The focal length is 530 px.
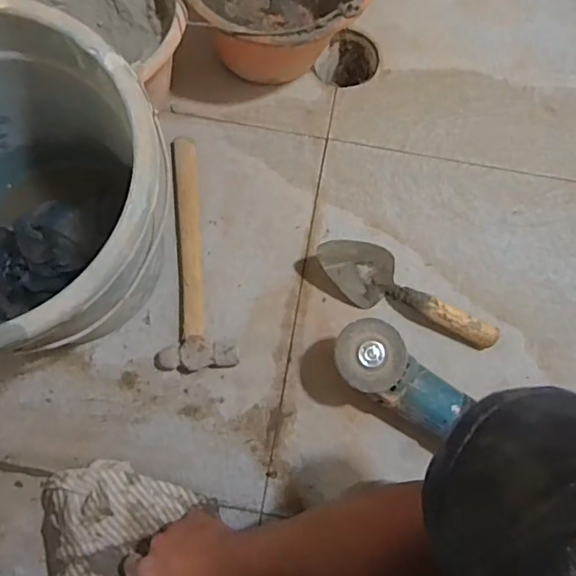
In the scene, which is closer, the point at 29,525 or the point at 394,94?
the point at 29,525

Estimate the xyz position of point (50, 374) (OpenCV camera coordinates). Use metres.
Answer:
(-0.301, 0.110, 0.671)

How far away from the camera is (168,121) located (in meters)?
0.74

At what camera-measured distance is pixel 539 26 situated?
81.1 cm

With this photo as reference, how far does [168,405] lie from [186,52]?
0.49 metres

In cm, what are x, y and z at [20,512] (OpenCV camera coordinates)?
(-31.9, 26.8, 63.3)

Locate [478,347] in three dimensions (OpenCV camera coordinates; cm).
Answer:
(24.7, 7.8, 68.6)

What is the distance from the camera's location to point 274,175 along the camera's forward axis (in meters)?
0.74

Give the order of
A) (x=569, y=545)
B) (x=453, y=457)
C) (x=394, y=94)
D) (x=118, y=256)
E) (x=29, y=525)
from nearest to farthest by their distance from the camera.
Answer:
1. (x=569, y=545)
2. (x=453, y=457)
3. (x=118, y=256)
4. (x=29, y=525)
5. (x=394, y=94)

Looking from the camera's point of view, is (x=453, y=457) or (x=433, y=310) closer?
(x=453, y=457)

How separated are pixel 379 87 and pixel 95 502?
67.6cm

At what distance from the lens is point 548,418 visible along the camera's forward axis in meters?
0.32

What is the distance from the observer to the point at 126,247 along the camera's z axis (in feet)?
1.38

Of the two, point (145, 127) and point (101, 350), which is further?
point (101, 350)

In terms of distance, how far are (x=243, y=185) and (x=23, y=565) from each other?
542mm

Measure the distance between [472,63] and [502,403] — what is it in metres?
0.63

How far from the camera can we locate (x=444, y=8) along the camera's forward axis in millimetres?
820

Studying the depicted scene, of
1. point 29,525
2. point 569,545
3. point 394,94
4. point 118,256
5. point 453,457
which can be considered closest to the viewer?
point 569,545

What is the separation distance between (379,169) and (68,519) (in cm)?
59.5

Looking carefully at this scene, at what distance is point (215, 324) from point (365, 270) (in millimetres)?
208

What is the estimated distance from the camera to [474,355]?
2.224 feet

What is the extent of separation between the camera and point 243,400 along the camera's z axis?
2.201ft

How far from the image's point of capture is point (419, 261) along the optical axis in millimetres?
712
